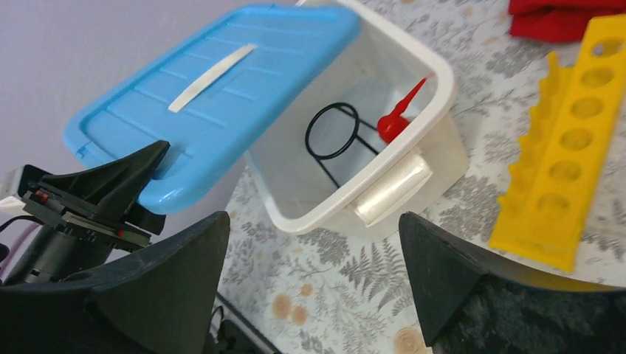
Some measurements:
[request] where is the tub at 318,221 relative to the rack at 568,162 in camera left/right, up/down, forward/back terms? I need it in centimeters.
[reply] left: 21.8 centimetres, down: 5.5 centimetres, forward: 3.4 centimetres
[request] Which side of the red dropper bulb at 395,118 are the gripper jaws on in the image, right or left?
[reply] left
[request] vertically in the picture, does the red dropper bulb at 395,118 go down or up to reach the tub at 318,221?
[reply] down
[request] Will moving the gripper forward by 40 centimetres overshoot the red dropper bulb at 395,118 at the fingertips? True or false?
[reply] true
